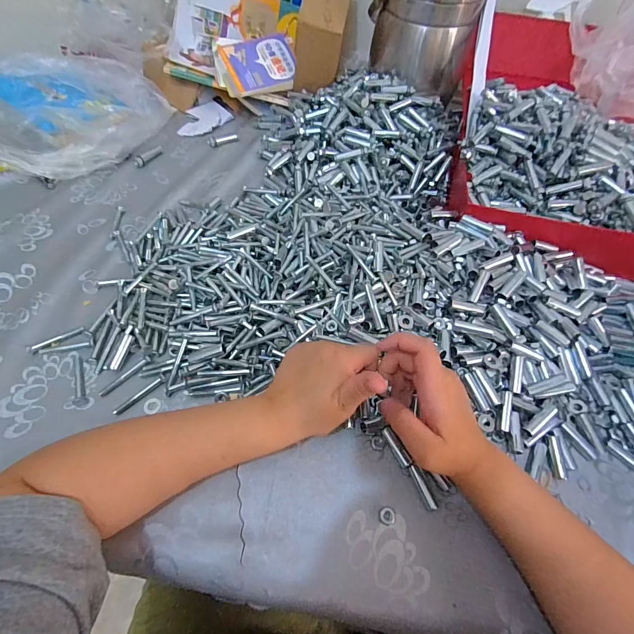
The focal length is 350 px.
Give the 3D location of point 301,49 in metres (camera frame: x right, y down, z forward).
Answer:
(-0.026, -0.435, 0.566)

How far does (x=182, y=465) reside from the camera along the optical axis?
0.27m

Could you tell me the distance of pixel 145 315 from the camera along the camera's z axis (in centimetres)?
39.5

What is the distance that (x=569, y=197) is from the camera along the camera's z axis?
1.462 feet

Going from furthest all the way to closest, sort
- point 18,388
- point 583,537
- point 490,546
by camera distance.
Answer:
point 18,388 → point 490,546 → point 583,537

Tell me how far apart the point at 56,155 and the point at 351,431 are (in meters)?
0.56

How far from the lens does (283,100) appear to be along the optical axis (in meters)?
0.62

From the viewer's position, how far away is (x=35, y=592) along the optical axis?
19.2 cm

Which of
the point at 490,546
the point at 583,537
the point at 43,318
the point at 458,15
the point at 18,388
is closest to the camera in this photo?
the point at 583,537

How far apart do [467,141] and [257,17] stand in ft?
1.58

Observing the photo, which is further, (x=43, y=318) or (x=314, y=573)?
(x=43, y=318)

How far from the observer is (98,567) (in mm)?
235

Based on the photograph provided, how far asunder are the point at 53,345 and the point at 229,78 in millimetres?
507

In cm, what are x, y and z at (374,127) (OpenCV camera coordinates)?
(8.9, -29.2, 53.6)

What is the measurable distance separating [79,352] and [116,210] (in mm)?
223

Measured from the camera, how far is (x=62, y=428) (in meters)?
0.33

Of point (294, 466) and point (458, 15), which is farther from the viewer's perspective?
point (458, 15)

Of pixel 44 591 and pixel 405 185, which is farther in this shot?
pixel 405 185

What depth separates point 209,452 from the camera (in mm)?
276

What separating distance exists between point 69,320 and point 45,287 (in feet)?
0.23

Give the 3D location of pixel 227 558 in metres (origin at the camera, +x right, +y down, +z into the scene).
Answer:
(-0.073, 0.197, 0.285)

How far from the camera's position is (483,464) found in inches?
10.67

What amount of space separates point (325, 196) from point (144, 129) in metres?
0.32
